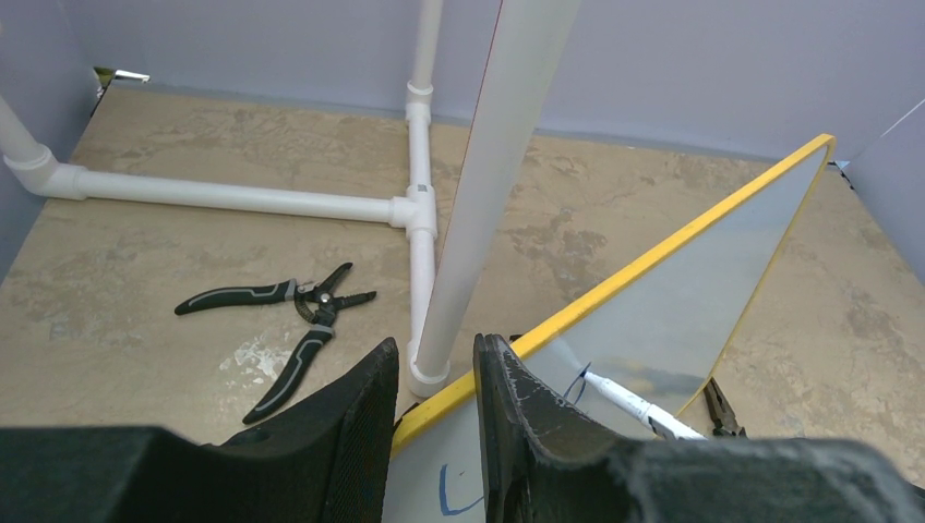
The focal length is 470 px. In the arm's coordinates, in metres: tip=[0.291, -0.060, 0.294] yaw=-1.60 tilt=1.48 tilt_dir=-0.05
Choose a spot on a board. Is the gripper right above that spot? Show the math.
Board: pixel (650, 326)
Going straight down, the gripper lands at: (384, 502)
Gap right in the picture ≈ 0.114 m
Gap up in the picture ≈ 0.046 m
Picture right, in the arm's axes = (cos(yaw), sin(yaw)) = (cos(-1.60), sin(-1.60)) = (-0.029, -1.000)
Picture up, in the arm's axes = (-sin(yaw), cos(yaw)) = (1.000, -0.029)
Move = gap right × picture right + gap up × picture up = 0.114 × (-0.029, -1.000) + 0.046 × (1.000, -0.029) = (0.043, -0.115) m
Goal = tip + move = (0.291, -0.060) + (0.043, -0.115) = (0.334, -0.175) m
Length of the move = √(0.043² + (-0.115)²) = 0.123 m
Lined up (within 0.02 m)? 0.123 ≥ 0.02, so no
